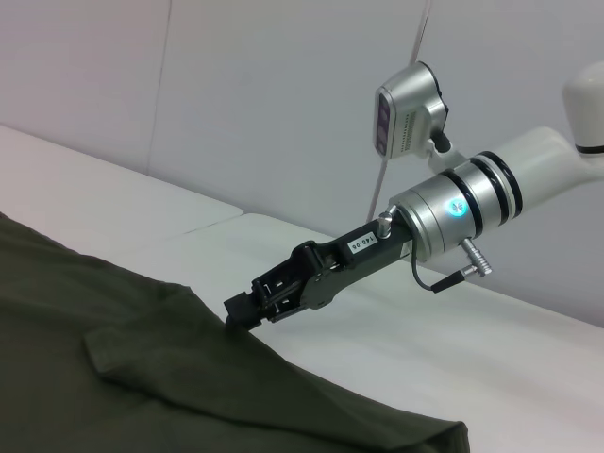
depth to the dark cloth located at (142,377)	0.391 meters
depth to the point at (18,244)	0.567 meters
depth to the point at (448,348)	0.567 meters
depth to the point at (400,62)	0.779 meters
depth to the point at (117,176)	0.915 meters
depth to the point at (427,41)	0.759 meters
